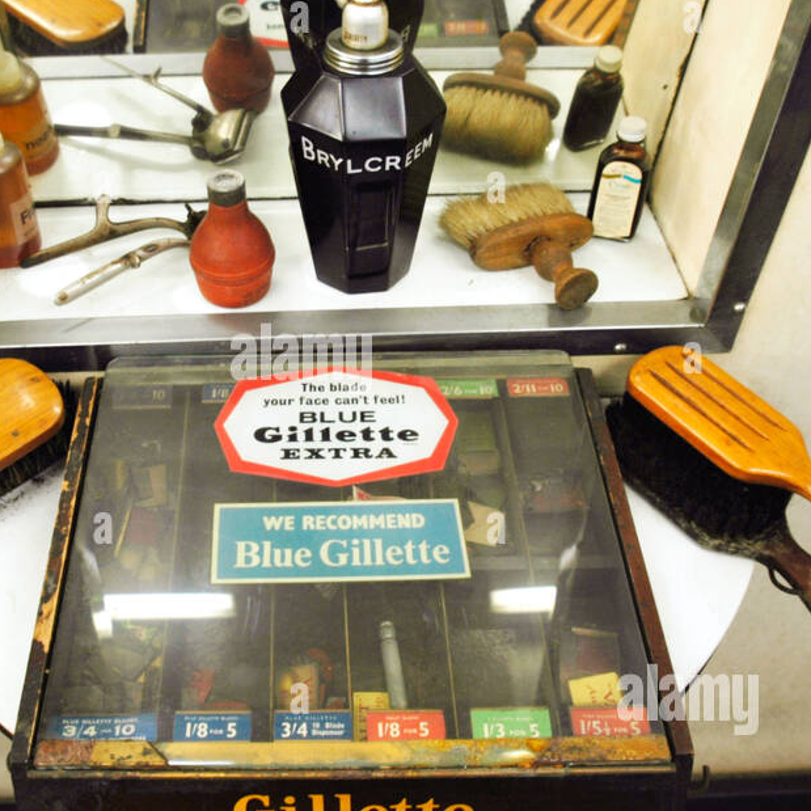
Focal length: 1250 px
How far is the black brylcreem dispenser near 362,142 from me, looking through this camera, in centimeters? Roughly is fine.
67 cm.
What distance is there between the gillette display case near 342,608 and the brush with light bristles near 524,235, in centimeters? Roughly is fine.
26 cm.
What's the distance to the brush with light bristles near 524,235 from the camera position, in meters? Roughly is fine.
0.75 m.
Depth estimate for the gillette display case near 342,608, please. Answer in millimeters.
640 mm.
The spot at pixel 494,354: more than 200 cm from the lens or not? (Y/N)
N.
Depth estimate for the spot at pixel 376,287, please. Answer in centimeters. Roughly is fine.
75 cm.
